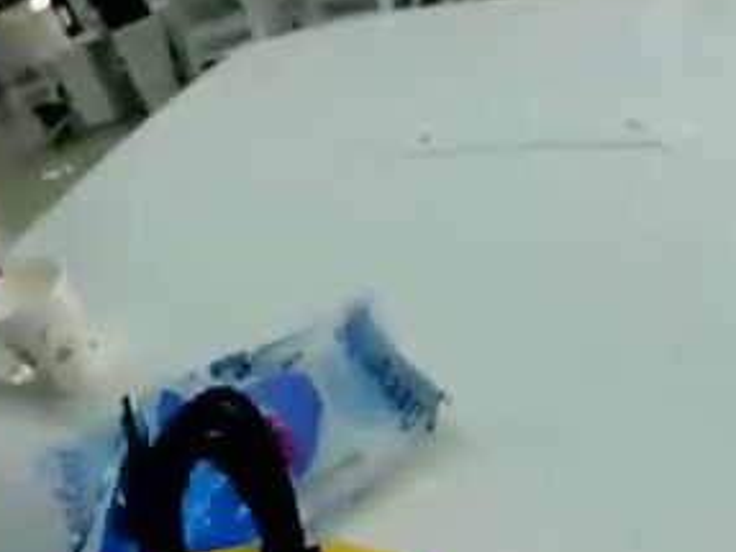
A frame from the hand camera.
Q: Say the depth of point (385, 550).
(A) 0.10 m
(B) 0.21 m
A: B
Q: Could you estimate how far point (491, 106) is from the camera?
(A) 0.53 m
(B) 0.77 m
A: A
Q: Which of the two, point (1, 8) or point (201, 26), is further from the camera?
(A) point (201, 26)
(B) point (1, 8)
A: B
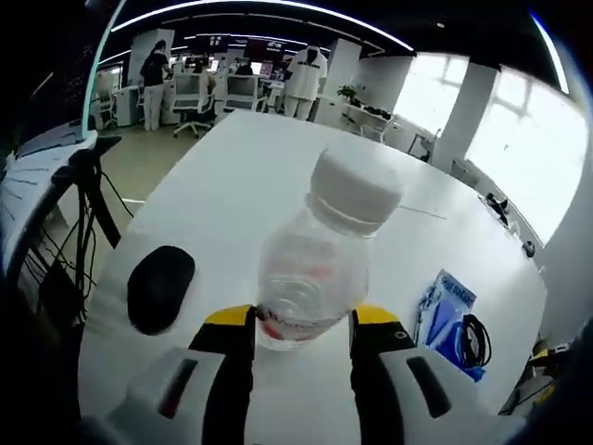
Q: Say the depth of point (298, 99).
(A) 3.16 m
(B) 2.23 m
A: B
Q: Could you estimate how far point (436, 82) is from the camera?
(A) 2.34 m
(B) 3.54 m
A: A
Q: Which of the two, point (188, 177) or point (458, 243), is further from the camera?
(A) point (188, 177)
(B) point (458, 243)
A: B
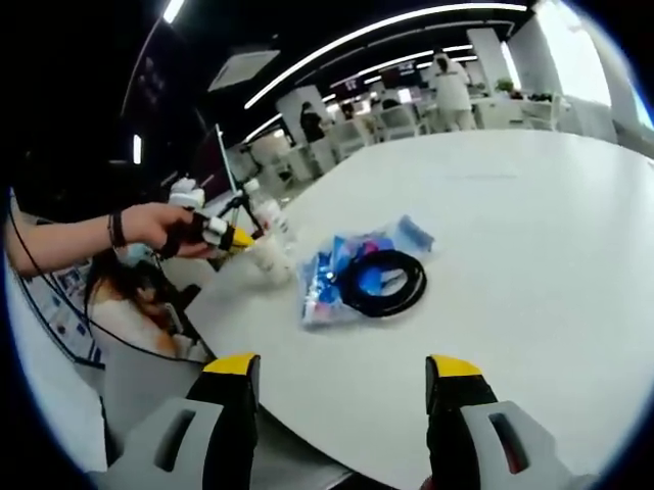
Q: Say the depth of point (404, 290).
(A) 0.24 m
(B) 0.13 m
(C) 0.45 m
A: A
Q: Could you estimate how far point (197, 114) is from the camera?
(A) 0.17 m
(B) 0.56 m
(C) 0.38 m
(D) 0.25 m
A: B
Q: Which of the two, point (298, 148) or point (510, 200), is further from the camera?
(A) point (510, 200)
(B) point (298, 148)
A: B
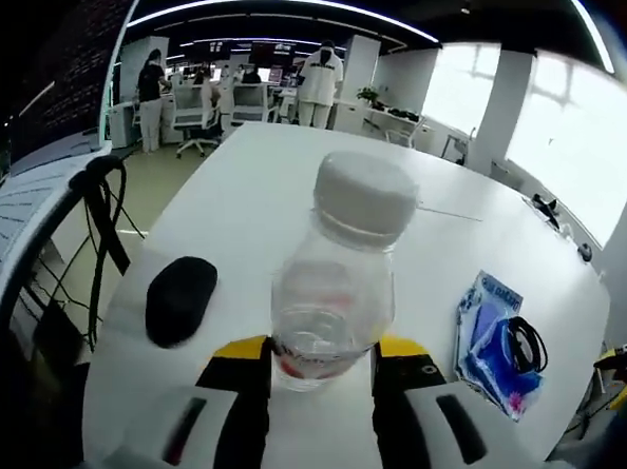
Q: Say the depth of point (187, 200).
(A) 0.33 m
(B) 0.17 m
(C) 0.66 m
A: A
Q: Could you estimate how far point (432, 113) is from the camera?
(A) 1.64 m
(B) 3.39 m
(C) 7.02 m
(D) 14.54 m
A: B
Q: Which of the two, point (150, 200) or point (286, 333), is further from the camera?
(A) point (150, 200)
(B) point (286, 333)
A: A
